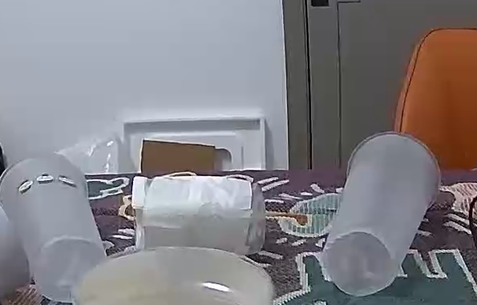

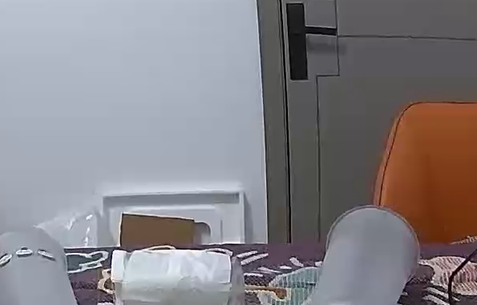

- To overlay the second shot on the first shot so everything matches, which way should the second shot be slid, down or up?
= up
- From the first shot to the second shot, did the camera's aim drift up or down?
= up
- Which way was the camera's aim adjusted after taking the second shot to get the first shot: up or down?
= down
